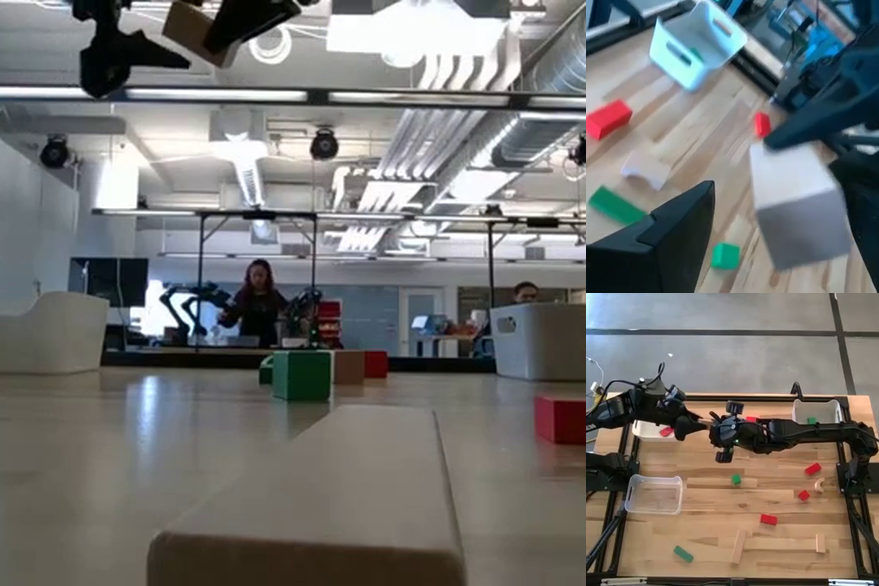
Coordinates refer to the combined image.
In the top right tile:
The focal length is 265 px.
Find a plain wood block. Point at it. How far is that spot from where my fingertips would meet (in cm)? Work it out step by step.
Where the fingertips would meet: at (785, 194), depth ≈ 11.0 cm
Plain wood block: at (797, 204), depth ≈ 8.9 cm
Forward = object depth - fingertip depth = 8.9 - 11.0 = -2.1 cm
Right of the fingertips ≈ 0.2 cm
Down from the fingertips ≈ -0.1 cm
Straight-line distance = √(forward² + right² + down²) = √((-2.1)² + 0.2² + (-0.1)²) = 2.1 cm
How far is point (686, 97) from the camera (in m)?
0.534
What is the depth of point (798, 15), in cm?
267.8
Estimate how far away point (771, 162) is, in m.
0.114
